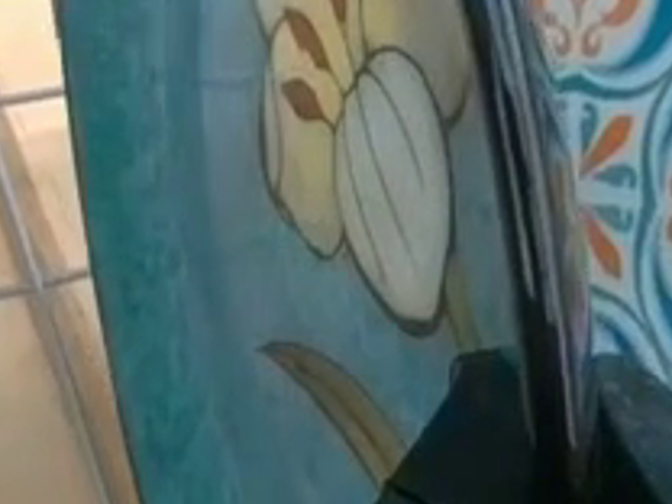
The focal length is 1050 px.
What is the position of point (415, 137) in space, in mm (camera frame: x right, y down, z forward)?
(9, -13, 117)

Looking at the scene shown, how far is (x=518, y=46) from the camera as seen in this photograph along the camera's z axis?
0.269ft

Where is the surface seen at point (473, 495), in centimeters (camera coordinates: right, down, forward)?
(1.0, 1.7, 7.4)

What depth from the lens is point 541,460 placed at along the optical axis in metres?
0.080

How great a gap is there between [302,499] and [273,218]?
4.3 centimetres

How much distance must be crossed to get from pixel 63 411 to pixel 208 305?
0.101 meters

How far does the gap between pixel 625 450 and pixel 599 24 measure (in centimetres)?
12.0

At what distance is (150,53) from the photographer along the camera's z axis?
0.619ft

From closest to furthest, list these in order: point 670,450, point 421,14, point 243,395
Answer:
point 670,450, point 421,14, point 243,395

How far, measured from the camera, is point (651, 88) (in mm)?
174

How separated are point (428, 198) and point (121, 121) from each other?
10.1 cm

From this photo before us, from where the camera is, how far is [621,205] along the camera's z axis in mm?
180

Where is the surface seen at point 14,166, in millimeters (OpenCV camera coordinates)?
(-88, -24, 310)

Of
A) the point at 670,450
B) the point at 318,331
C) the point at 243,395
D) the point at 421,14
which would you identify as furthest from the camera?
the point at 243,395

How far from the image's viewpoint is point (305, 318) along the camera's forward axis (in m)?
0.154

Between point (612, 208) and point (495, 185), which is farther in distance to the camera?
point (612, 208)

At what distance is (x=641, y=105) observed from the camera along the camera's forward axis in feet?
0.577

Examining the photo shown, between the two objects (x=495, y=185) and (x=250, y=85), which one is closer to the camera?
(x=495, y=185)

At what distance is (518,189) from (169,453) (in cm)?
13.5

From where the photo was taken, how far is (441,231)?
11.5cm

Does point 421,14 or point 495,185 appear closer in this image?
point 495,185

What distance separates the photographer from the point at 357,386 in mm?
142
